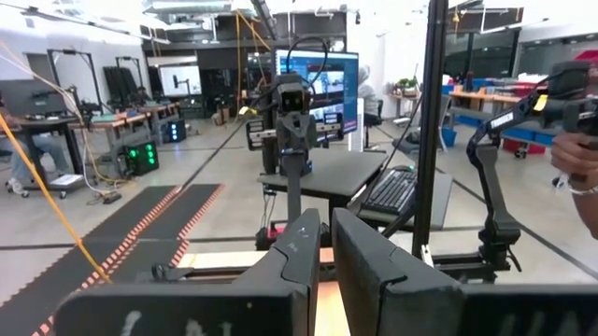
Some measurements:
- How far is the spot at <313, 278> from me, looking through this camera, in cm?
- Around 6.3 cm.
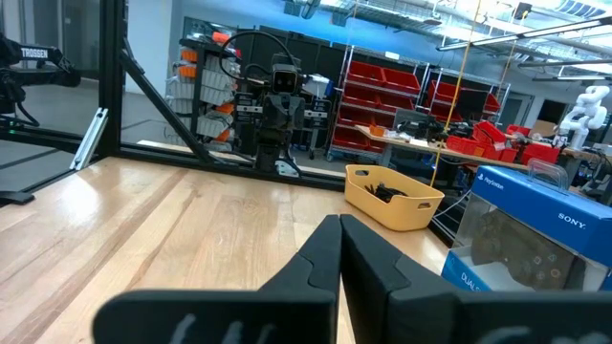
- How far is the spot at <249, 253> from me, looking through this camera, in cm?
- Around 42.5 cm.
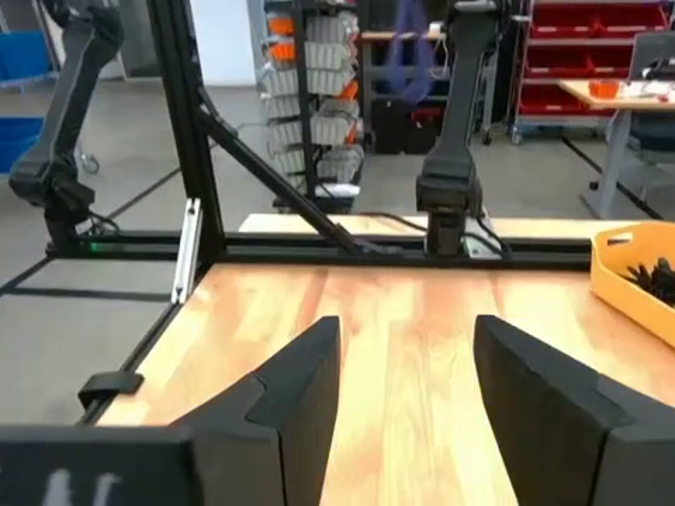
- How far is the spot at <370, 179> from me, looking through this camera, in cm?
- Around 333.6 cm.
